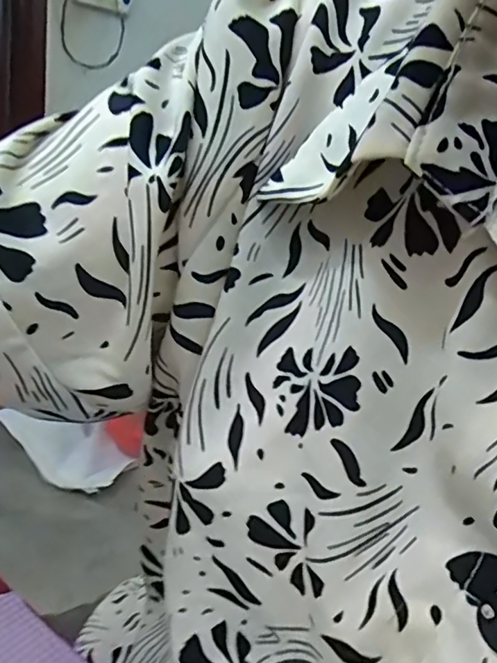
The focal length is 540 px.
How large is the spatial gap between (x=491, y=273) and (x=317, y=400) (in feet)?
0.188

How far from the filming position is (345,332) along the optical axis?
150mm

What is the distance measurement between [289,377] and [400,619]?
0.069 meters

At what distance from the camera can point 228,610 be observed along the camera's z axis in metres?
0.183

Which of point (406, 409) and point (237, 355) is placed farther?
point (237, 355)

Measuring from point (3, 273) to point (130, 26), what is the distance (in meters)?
1.451

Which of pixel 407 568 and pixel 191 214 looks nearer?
pixel 407 568

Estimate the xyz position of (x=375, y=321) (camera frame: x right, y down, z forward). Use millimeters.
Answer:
(34, -3, 145)

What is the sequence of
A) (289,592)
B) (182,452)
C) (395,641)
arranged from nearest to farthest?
(395,641), (289,592), (182,452)

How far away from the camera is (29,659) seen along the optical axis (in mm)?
242

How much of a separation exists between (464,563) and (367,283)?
0.238ft

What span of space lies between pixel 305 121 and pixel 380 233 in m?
0.047

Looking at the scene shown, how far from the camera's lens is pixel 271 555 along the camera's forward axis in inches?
6.51

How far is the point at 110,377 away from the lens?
0.182 meters

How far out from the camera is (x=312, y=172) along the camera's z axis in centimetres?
16.0

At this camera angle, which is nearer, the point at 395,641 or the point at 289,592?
the point at 395,641

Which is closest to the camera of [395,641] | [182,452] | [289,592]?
[395,641]

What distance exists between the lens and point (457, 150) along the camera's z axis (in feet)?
0.389

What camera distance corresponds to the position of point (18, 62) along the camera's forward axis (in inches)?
51.20

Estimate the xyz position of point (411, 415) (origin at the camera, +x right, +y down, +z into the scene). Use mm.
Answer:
(43, 22, 144)

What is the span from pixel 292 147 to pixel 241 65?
2.9cm

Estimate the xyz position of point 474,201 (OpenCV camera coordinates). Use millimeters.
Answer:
(49, -28, 117)

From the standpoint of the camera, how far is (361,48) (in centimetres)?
16.8
